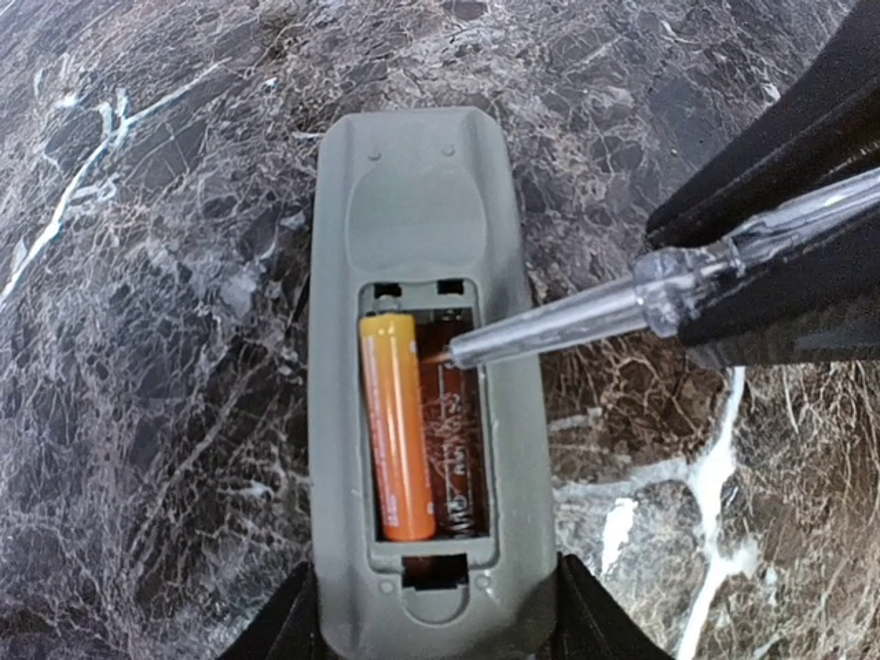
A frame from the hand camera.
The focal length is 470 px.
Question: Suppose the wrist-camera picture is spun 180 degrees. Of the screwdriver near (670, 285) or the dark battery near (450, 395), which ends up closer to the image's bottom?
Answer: The screwdriver.

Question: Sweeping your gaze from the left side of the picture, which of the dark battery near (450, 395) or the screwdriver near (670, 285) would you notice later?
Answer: The screwdriver.

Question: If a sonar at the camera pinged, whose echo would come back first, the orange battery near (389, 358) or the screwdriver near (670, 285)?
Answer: The screwdriver.

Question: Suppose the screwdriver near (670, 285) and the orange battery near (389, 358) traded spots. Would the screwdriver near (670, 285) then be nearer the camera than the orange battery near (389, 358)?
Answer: No.

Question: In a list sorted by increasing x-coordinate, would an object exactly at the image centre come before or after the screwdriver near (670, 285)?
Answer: Before.

